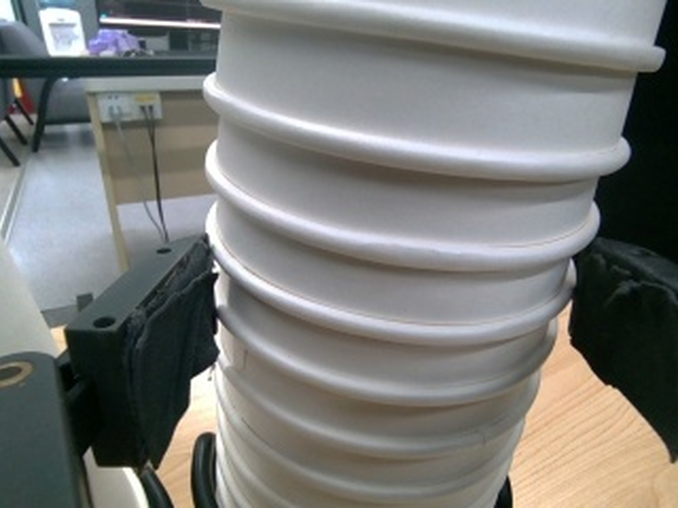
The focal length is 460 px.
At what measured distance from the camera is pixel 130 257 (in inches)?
65.26

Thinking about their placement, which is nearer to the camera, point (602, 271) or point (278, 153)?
point (278, 153)

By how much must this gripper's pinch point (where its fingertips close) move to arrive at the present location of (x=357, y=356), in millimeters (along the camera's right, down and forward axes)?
(-9, 9, -41)

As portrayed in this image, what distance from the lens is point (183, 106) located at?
145.3cm

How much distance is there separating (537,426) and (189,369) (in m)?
0.318

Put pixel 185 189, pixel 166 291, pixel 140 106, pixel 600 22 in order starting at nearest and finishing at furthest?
pixel 600 22 < pixel 166 291 < pixel 140 106 < pixel 185 189

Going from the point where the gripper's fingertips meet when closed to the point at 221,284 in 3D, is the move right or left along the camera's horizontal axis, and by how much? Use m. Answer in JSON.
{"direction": "left", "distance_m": 0.035}

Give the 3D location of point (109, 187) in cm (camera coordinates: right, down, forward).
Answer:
(-72.2, -21.0, 145.5)

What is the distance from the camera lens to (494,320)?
7.1cm

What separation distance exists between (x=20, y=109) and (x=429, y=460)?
4.184 m

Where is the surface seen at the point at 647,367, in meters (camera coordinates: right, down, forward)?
(0.052, 0.019, 0.077)

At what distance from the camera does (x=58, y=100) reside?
111.64 inches

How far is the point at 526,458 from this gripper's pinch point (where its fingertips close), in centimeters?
25.9

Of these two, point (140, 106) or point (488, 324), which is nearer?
point (488, 324)

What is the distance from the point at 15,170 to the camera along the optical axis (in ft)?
8.923

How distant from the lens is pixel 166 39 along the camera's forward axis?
169.9cm

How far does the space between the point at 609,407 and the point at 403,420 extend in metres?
0.349

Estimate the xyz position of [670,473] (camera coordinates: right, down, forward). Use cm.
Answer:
(22.1, 14.6, 30.0)

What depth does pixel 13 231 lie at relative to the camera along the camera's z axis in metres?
2.027

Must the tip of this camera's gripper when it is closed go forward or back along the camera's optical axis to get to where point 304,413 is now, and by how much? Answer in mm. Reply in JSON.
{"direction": "back", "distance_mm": 32}

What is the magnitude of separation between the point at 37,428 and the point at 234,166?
4.3 centimetres

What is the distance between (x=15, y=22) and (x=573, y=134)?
3.852 metres

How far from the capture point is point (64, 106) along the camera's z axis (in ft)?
9.360

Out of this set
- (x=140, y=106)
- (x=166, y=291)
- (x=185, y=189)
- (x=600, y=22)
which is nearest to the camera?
(x=600, y=22)

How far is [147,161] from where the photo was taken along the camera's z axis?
1.455m

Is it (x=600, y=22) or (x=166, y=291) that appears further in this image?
(x=166, y=291)
